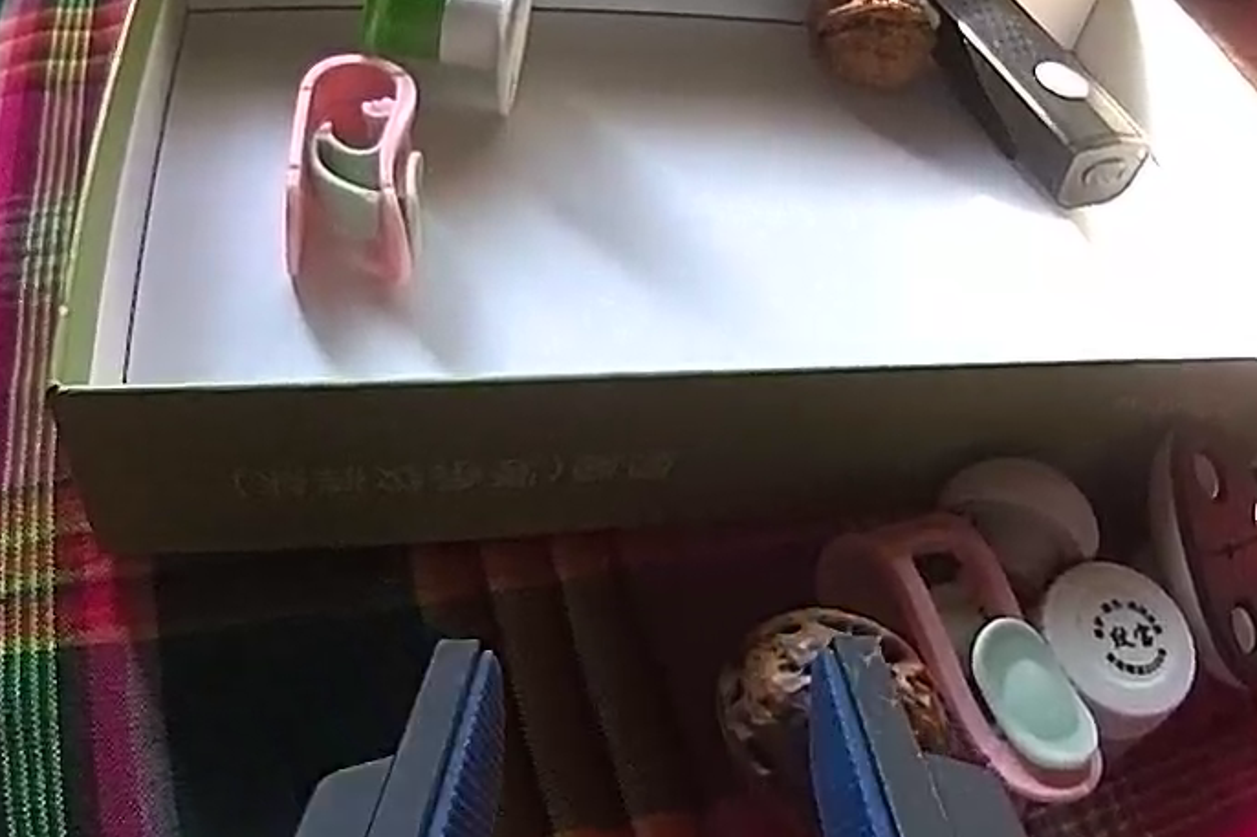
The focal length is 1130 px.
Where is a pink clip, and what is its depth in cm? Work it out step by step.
Location: (354, 167)
Opposite edges: (289, 167), (419, 171)
Size in pixels = sqrt((419 - 289)^2 + (171 - 167)^2) = 130 px
Actual size ≈ 2.2 cm
Depth = focal length * actual size / size in pixels = 1130 * 2.2 / 130 = 19.1 cm
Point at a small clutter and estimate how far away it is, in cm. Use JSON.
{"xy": [1036, 656], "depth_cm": 14.3}
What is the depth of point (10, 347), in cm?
16.8
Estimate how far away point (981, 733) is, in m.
0.135
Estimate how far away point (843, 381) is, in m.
0.148
